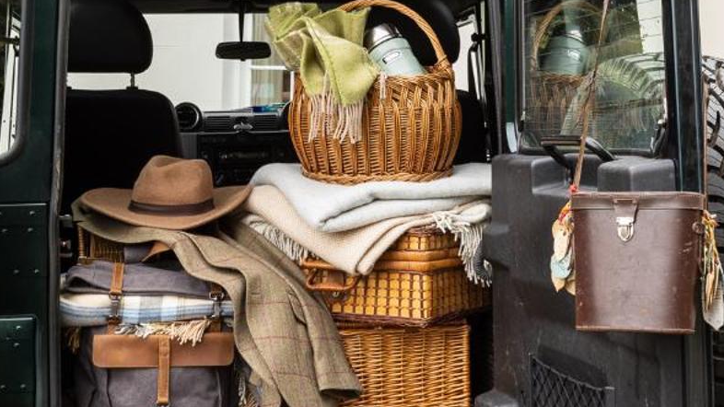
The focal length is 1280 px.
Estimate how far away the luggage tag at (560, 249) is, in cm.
240.6
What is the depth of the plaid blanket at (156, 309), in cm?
280.3
